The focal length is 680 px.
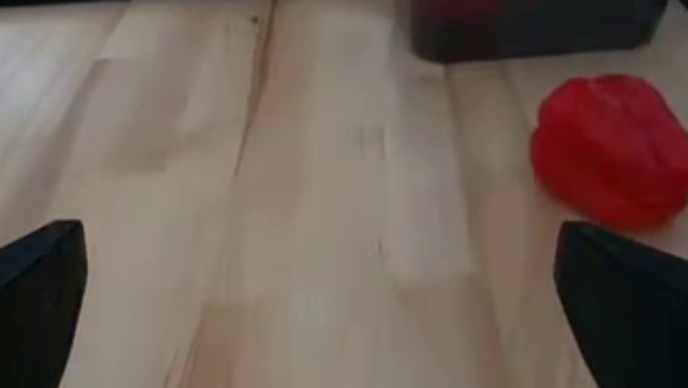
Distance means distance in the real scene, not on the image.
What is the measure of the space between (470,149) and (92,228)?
0.233m

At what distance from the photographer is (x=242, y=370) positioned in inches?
12.25

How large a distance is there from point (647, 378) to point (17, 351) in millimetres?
80

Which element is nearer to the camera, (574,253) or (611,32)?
(574,253)

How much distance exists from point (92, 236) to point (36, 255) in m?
0.311

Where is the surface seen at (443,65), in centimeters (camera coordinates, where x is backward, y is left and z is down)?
(-50.1, -7.2, -9.5)

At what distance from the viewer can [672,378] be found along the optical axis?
0.088 meters

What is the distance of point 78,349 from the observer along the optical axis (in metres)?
0.321

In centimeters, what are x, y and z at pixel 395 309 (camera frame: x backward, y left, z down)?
(-33.5, -2.3, 5.5)

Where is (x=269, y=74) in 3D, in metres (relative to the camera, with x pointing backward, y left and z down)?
(-0.507, 0.057, -0.091)

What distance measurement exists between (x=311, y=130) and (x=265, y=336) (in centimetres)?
16.7

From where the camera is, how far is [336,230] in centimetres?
37.7

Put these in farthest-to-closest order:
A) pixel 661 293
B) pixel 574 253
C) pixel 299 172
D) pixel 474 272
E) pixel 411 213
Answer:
pixel 299 172 → pixel 411 213 → pixel 474 272 → pixel 574 253 → pixel 661 293

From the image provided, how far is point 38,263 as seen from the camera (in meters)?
0.086

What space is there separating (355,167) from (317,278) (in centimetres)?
9.0

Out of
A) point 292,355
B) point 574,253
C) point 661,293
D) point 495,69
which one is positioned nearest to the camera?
point 661,293

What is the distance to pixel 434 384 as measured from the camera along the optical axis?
303 millimetres

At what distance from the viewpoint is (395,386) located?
30.3cm

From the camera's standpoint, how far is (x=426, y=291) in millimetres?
342

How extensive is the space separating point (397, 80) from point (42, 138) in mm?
256

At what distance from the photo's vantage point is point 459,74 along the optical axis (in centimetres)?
49.2

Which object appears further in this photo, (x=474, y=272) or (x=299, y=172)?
(x=299, y=172)

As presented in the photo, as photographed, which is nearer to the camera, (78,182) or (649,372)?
(649,372)
